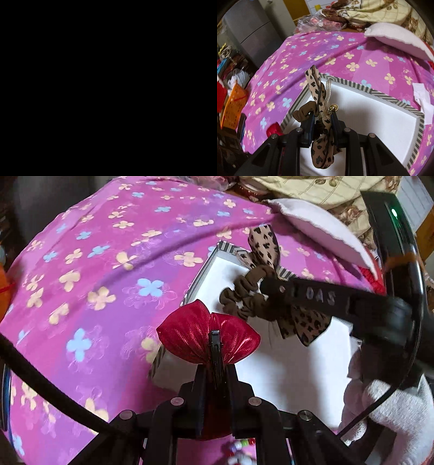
Give an estimate of the distance between the small gold bead at (334, 107) and point (381, 45). [inches]
15 inches

At what distance from the camera does point (325, 108) appear? [inches]
5 inches

Which of these two is further from the camera: the leopard-print scrunchie at (318, 93), point (307, 49)?
Point (307, 49)

what depth is point (330, 127) at
[inches]
4 inches

Say how far point (307, 49) is from the leopard-print scrunchie at (318, 93). [inches]
14 inches

